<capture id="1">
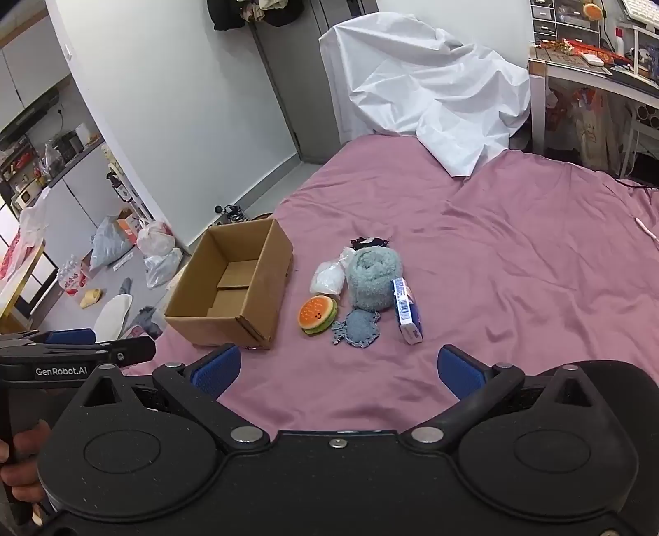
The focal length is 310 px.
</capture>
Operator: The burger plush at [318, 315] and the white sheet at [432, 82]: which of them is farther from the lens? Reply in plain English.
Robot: It would be the white sheet.
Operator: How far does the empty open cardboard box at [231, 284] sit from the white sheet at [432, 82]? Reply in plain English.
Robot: 79.3 cm or so.
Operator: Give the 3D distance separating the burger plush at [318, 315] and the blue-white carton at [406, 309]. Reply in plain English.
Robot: 13.4 cm or so.
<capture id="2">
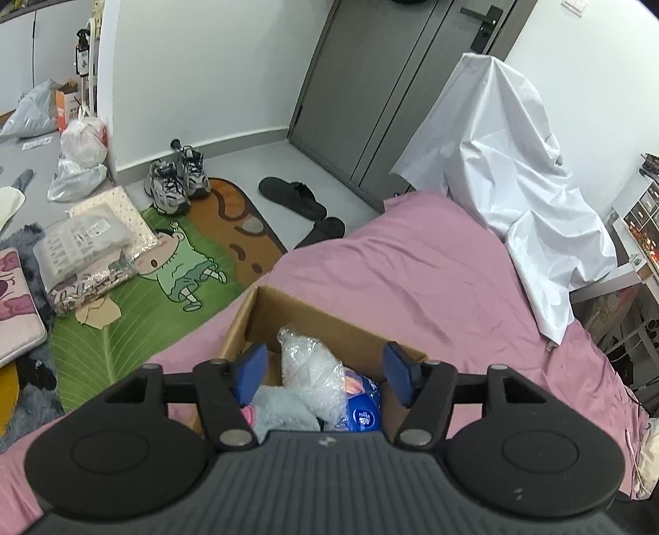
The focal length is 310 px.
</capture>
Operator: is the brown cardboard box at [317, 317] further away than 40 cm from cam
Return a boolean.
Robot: false
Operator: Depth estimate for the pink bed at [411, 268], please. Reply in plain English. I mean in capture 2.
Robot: Close to 43.8 cm.
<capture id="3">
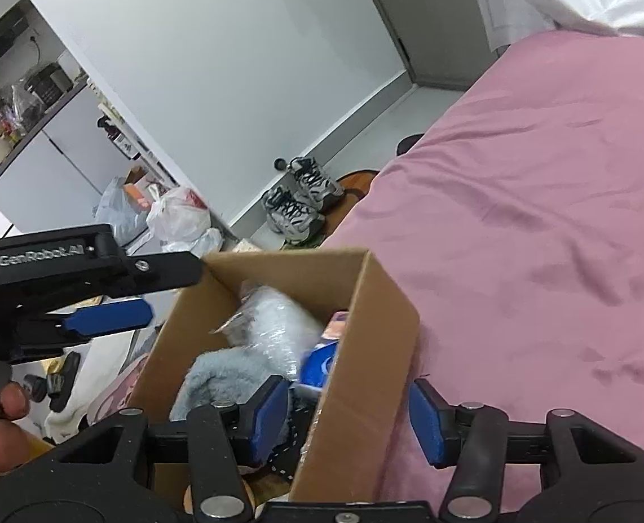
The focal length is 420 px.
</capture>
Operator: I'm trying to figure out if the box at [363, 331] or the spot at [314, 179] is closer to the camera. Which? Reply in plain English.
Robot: The box at [363, 331] is nearer.
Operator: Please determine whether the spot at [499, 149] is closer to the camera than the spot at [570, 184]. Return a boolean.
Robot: false
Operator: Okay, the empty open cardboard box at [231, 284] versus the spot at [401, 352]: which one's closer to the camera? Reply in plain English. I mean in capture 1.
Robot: It looks like the spot at [401, 352] is nearer.
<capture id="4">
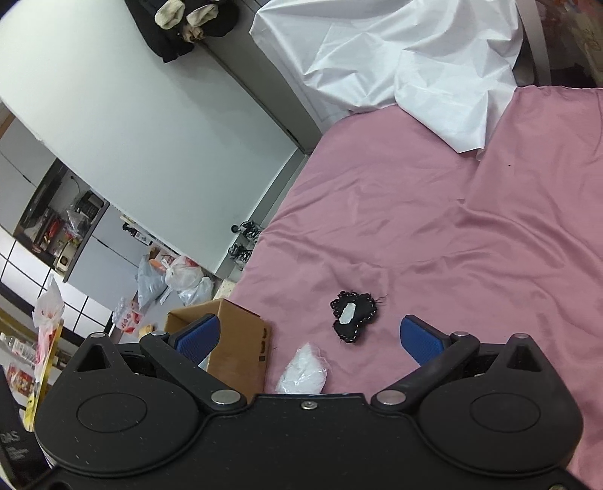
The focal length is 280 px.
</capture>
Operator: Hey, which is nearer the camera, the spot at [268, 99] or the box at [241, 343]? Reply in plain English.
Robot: It looks like the box at [241, 343] is nearer.
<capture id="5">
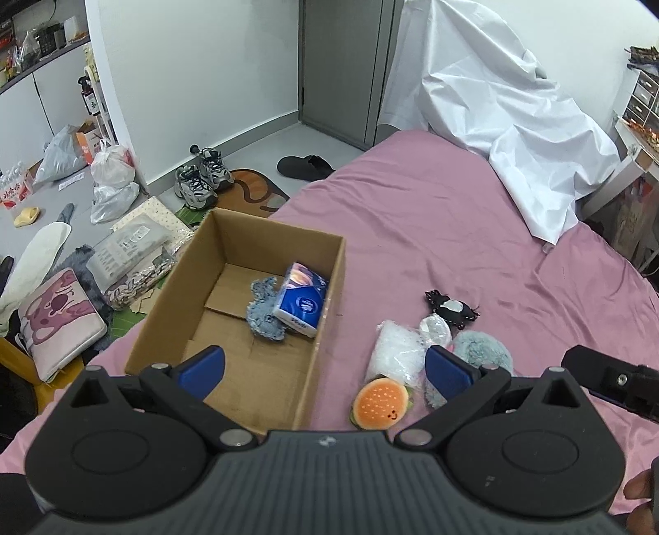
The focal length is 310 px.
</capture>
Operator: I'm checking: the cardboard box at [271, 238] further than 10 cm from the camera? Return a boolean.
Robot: true
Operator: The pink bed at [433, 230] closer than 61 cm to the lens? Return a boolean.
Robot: true
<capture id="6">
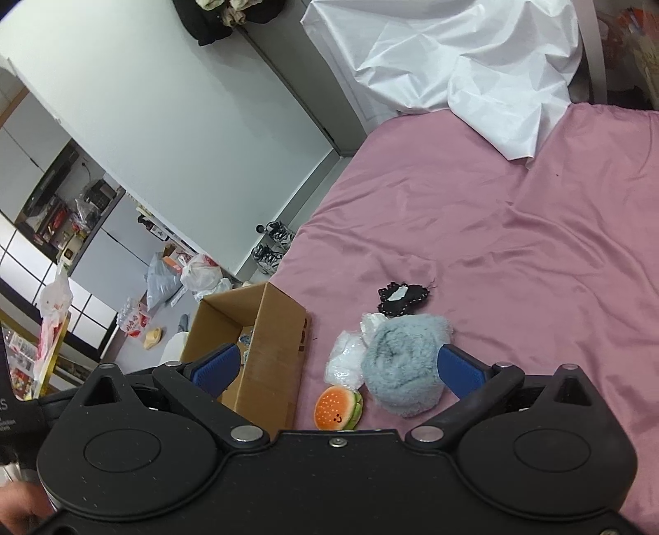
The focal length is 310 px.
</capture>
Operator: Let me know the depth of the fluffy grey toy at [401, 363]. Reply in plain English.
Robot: Close to 24.1 cm.
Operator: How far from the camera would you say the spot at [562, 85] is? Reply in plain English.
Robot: 36.9 cm or so.
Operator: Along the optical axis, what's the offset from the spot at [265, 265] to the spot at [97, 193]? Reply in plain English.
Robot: Just about 59.2 cm.
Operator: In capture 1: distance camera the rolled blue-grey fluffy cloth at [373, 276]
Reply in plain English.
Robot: Roughly 39.6 cm from the viewpoint.
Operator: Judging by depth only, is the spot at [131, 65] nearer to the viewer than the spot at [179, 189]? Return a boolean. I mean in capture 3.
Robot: true
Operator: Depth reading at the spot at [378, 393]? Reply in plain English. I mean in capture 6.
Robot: About 24.5 cm from the camera.
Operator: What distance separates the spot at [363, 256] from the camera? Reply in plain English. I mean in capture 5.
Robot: Maybe 40.3 cm.
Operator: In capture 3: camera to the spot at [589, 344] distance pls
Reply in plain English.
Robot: I'd estimate 21.3 cm.
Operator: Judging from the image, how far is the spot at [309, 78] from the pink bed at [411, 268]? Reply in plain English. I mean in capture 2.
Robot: Looks like 126.3 cm.
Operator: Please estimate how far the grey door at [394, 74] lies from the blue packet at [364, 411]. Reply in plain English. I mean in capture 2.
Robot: ~122.0 cm
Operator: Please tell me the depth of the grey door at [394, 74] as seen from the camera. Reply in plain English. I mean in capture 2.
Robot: The depth is 101.1 cm.
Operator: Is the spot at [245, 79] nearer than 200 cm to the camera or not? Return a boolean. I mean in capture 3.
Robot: true
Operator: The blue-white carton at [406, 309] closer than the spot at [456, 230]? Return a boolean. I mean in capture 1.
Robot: true
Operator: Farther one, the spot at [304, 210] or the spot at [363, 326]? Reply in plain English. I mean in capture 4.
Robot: That's the spot at [304, 210].
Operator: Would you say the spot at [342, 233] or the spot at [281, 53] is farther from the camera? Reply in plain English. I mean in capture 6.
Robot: The spot at [281, 53] is more distant.
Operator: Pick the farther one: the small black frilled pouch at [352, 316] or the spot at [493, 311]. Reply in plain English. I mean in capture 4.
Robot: The small black frilled pouch at [352, 316] is the farther one.
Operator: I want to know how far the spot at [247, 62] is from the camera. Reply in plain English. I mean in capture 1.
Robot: Around 133.4 cm.
